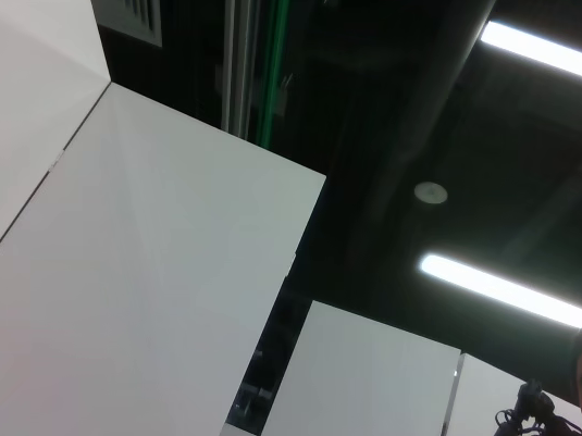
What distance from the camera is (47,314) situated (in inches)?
34.96

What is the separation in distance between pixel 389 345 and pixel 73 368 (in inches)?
34.29

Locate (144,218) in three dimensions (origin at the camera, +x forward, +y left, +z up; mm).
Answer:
(984, 217, 0)

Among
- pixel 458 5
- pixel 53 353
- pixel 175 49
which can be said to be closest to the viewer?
pixel 53 353

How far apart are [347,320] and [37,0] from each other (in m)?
1.025

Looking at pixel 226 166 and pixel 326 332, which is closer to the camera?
pixel 226 166

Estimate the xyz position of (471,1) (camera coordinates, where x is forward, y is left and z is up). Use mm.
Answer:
(2192, -593, 712)

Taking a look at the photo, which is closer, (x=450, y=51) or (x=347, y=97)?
(x=450, y=51)

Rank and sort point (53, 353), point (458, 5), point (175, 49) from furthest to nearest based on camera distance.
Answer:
point (175, 49), point (458, 5), point (53, 353)

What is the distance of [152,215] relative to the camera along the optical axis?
0.989 m

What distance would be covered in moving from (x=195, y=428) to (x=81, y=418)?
0.144 m

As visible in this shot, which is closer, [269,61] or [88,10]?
[88,10]

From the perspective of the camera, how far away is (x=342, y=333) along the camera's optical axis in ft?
5.161

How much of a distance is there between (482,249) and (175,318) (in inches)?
125.55

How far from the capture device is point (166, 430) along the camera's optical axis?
2.827ft

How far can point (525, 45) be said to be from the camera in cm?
245.8

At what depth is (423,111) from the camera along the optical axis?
2.680 meters

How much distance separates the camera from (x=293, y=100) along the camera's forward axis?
3.087 metres

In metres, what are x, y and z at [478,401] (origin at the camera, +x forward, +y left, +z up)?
(1.491, -0.421, -0.415)

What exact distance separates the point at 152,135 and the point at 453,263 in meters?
3.054

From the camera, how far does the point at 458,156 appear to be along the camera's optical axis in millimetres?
3268

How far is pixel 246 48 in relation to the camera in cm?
236.8

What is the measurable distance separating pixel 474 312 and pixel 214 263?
11.841 feet
